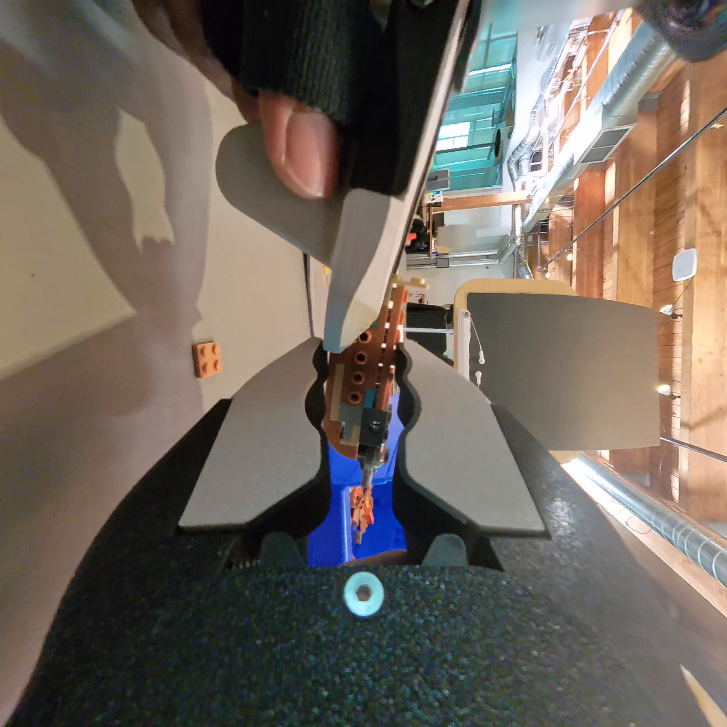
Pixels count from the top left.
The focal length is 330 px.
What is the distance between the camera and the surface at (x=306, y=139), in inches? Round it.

3 inches

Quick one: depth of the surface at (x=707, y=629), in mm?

2399 millimetres

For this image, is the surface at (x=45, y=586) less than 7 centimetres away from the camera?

no

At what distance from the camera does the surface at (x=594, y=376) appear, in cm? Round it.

62 centimetres

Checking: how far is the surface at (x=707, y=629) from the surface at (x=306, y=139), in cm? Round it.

399 centimetres

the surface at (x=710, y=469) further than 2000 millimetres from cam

yes

